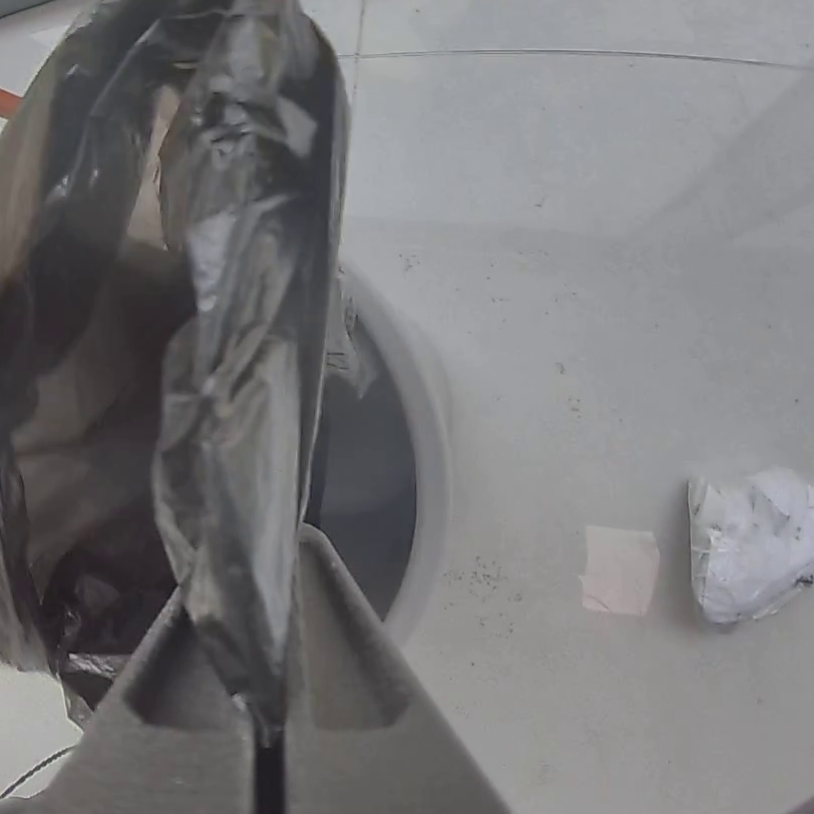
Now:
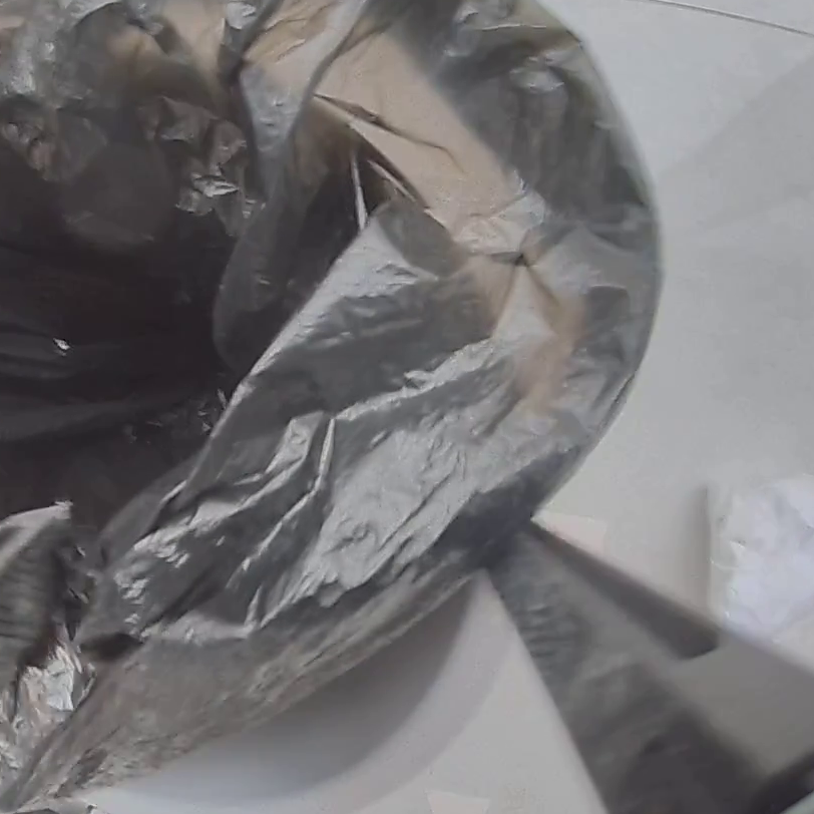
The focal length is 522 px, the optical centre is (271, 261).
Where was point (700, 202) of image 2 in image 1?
[672, 234]
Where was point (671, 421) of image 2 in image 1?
[654, 427]
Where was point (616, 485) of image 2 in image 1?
[608, 484]
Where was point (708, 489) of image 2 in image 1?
[689, 482]
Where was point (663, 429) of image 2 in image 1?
[647, 434]
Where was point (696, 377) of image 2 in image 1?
[675, 387]
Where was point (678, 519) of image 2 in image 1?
[667, 513]
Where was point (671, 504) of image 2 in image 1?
[660, 500]
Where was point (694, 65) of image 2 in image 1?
[663, 110]
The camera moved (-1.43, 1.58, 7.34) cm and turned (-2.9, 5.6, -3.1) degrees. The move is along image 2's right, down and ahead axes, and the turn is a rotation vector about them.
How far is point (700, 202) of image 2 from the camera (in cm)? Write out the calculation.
Same point in image 1: (672, 234)
Lens distortion: too large to triangulate
Depth ~ 27.3 cm
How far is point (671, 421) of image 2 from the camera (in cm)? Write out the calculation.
Same point in image 1: (654, 427)
Lens distortion: too large to triangulate
Depth ~ 26.7 cm
